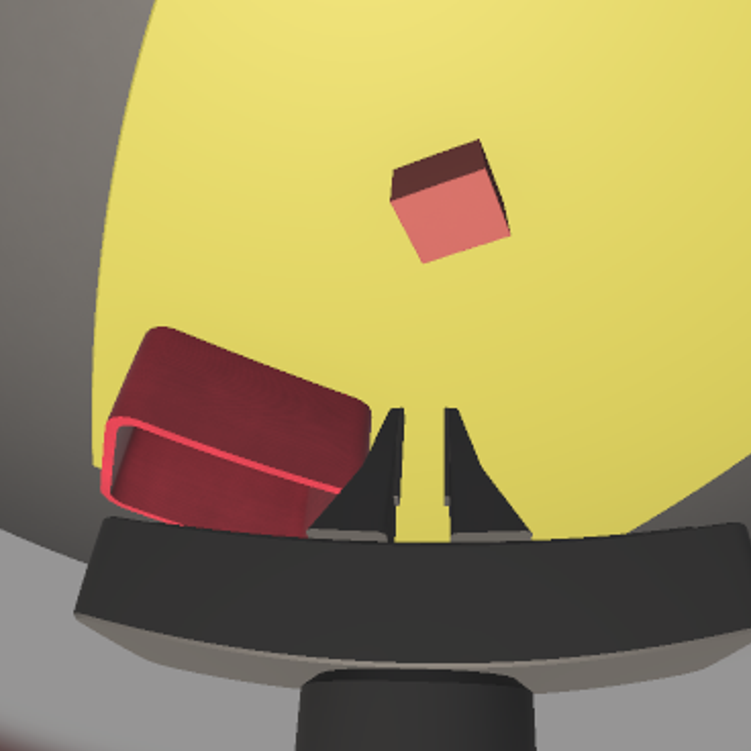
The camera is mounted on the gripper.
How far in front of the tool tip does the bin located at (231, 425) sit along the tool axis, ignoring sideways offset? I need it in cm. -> 8.1 cm
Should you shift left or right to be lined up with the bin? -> Left
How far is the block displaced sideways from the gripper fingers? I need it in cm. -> Right 0.8 cm
